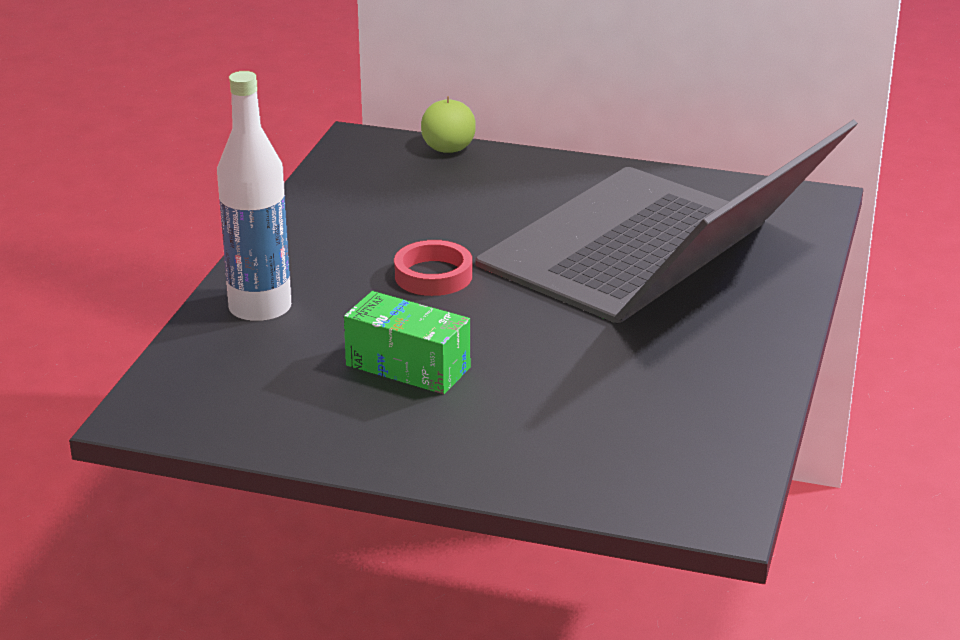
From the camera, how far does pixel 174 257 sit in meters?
3.584

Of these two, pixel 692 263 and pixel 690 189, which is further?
pixel 690 189

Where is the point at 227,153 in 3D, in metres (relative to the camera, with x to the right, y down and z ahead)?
(-0.291, -0.192, 2.135)

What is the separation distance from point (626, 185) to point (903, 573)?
2.481 feet

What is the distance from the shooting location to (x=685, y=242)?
209.2 cm

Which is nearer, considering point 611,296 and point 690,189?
point 611,296

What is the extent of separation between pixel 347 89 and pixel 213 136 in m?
0.369

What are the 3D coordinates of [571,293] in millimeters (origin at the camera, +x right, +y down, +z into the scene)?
(111, -32, 2255)

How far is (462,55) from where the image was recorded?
2.748 meters

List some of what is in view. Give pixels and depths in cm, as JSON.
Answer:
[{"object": "laptop", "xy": [638, 234], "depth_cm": 237.9}]

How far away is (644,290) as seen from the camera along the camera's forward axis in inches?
85.16

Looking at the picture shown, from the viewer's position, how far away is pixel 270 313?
2.226 m

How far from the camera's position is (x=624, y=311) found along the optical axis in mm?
2198

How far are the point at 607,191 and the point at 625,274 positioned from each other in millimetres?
223

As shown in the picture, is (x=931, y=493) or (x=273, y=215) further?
(x=931, y=493)

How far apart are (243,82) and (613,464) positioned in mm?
598

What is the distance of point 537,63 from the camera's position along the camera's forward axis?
2.719 metres

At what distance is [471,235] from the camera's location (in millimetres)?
2405
